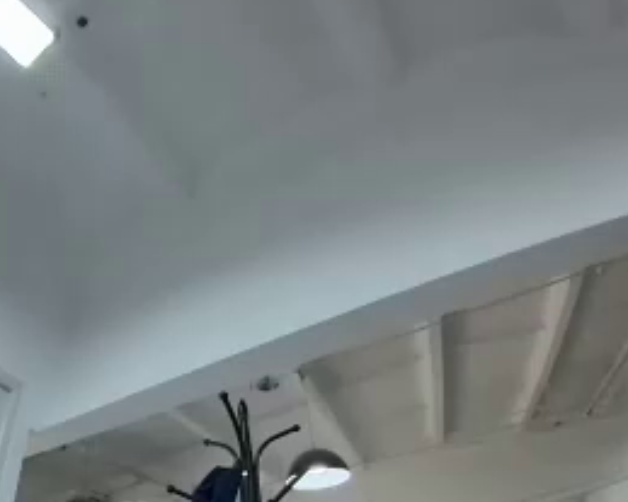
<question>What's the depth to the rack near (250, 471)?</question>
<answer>~0.77 m</answer>
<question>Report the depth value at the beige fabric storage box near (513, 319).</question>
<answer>can't see any beige fabric storage box</answer>
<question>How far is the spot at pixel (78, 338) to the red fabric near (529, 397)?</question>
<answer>not found</answer>
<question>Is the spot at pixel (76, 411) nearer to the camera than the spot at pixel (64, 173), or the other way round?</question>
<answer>the spot at pixel (76, 411)</answer>
